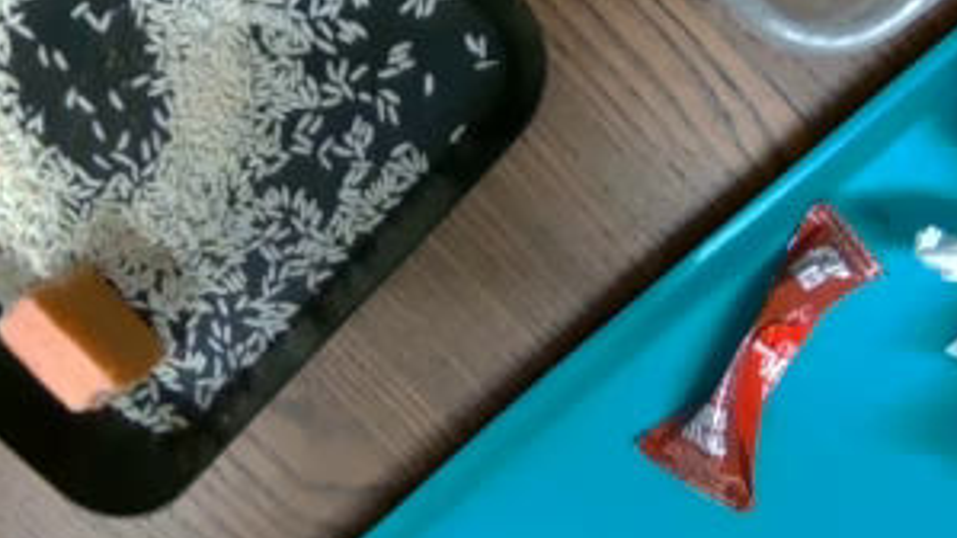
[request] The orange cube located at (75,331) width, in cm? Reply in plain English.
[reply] Approximately 3.6 cm.
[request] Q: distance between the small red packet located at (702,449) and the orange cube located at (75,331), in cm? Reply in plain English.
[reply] Roughly 17.8 cm in a straight line.
